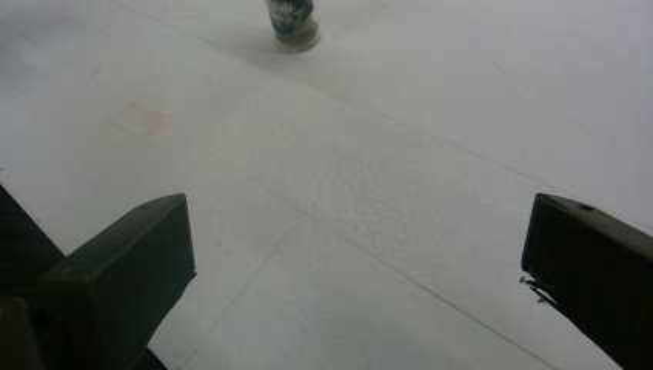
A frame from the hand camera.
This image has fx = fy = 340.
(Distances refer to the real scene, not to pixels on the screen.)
The distance from the spot at x=264, y=304 to the spot at x=378, y=247 is 2.8 in.
The picture puts the spot at x=264, y=304 at a depth of 7.1 in.
The segment joining the spot at x=73, y=211 and the spot at x=382, y=37 has a length of 10.7 in.
A string stretched from the spot at x=236, y=230 to the spot at x=105, y=139 would measure 5.8 in.
The distance between the camera and the spot at x=378, y=247 comes out to 7.5 in.
